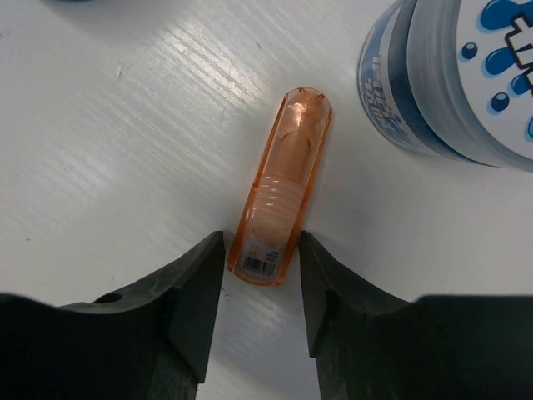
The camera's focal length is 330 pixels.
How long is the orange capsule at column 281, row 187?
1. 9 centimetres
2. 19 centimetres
1. 9 centimetres
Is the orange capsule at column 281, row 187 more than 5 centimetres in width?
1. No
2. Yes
1. No
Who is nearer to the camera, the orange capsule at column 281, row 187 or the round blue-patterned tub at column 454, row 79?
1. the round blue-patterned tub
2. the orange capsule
1. the round blue-patterned tub
